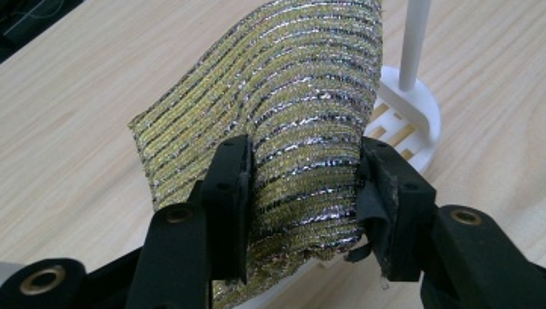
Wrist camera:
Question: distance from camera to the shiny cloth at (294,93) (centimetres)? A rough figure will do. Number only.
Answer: 9

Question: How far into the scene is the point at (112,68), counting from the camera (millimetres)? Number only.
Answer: 254

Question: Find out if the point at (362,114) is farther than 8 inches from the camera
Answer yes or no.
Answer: No.

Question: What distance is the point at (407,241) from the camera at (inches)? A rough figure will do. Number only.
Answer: 3

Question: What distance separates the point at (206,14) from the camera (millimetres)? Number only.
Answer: 252

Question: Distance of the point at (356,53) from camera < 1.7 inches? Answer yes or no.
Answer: No.

